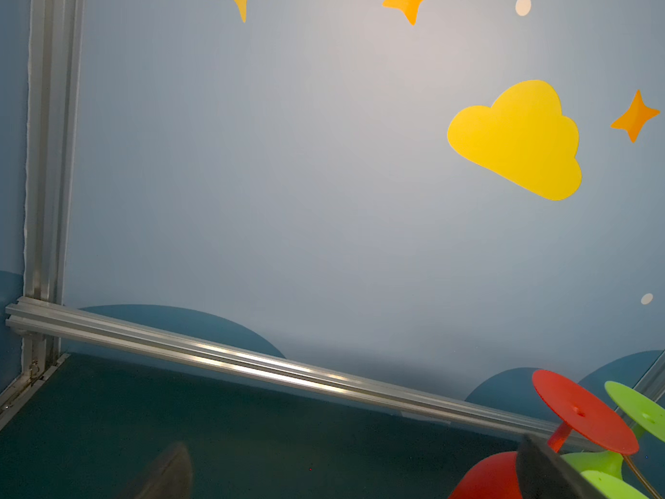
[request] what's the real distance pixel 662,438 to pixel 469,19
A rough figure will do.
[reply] roughly 46 cm
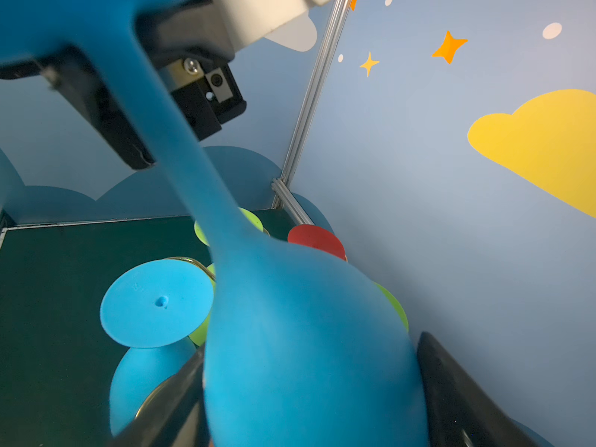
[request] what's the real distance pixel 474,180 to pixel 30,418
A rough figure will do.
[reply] roughly 78 cm
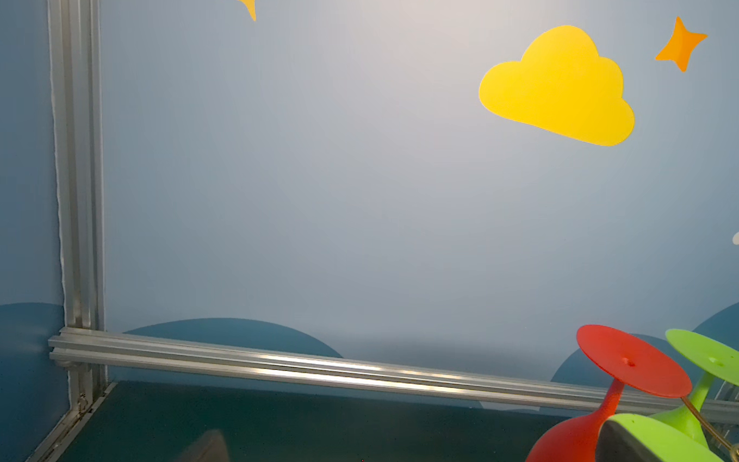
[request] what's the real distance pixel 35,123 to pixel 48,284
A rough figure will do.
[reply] roughly 18 cm
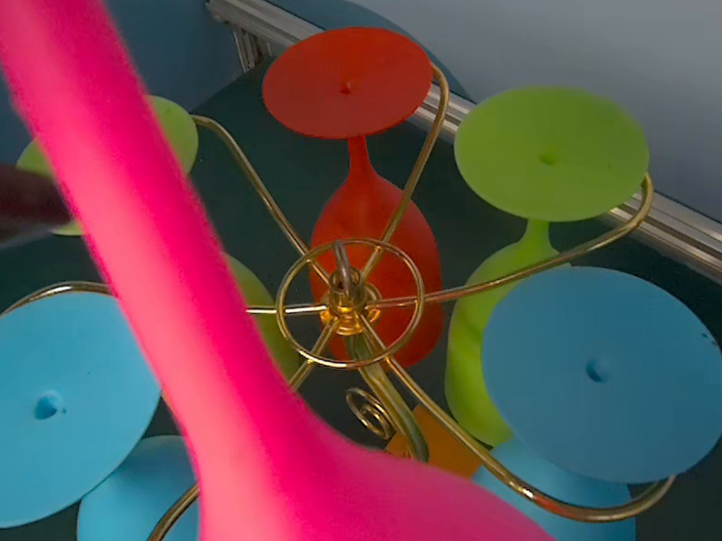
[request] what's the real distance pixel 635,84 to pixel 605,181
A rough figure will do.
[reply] roughly 39 cm
